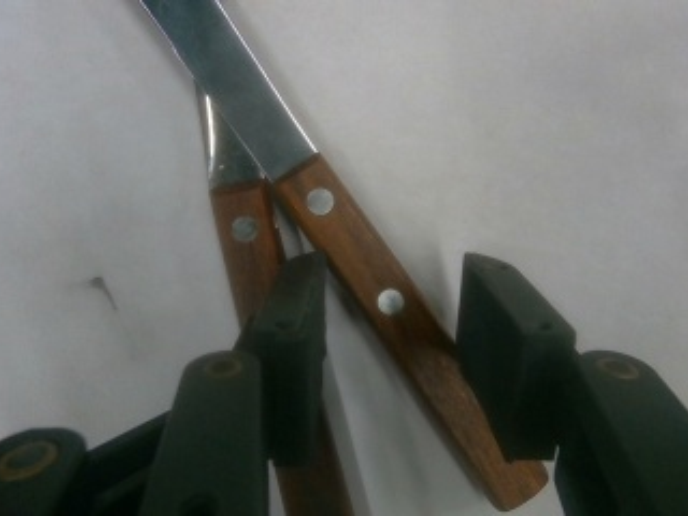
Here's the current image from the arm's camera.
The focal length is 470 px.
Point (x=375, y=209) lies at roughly 12 centimeters from the camera.
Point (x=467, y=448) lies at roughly 10 centimeters from the camera.
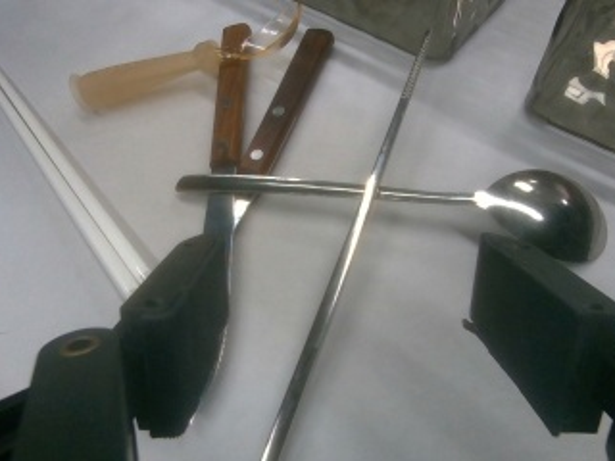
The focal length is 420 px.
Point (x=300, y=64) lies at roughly 21 centimeters from the camera.
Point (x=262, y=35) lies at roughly 24 centimeters from the camera.
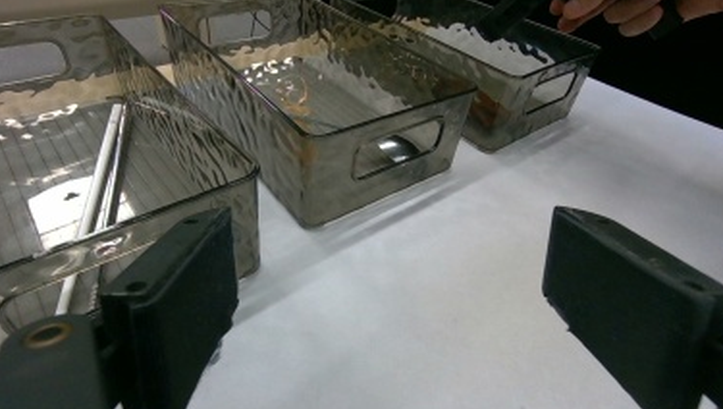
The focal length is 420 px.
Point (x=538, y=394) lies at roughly 22 centimeters from the camera.
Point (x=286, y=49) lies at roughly 49 centimeters from the camera.
